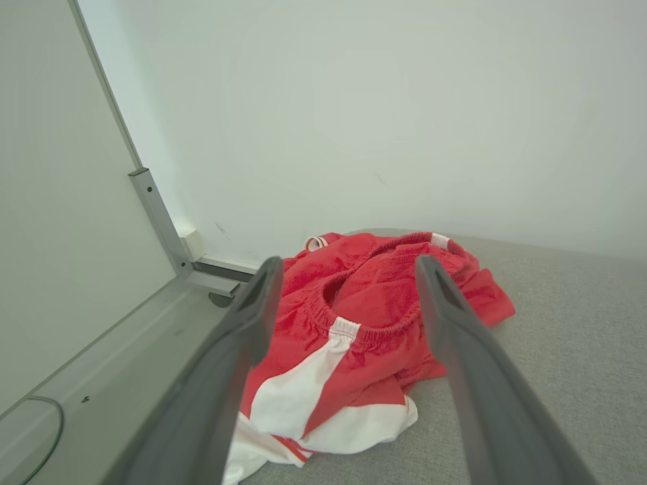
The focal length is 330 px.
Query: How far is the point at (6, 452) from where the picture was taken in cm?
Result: 64.4cm
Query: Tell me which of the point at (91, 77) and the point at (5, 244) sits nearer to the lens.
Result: The point at (5, 244)
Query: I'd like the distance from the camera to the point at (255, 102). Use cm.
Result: 72.1cm
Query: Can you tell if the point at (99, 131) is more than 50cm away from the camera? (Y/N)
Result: Y
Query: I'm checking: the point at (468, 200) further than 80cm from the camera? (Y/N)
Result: N
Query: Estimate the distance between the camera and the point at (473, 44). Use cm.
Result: 49.3cm
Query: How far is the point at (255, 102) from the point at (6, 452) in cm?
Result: 88.5cm
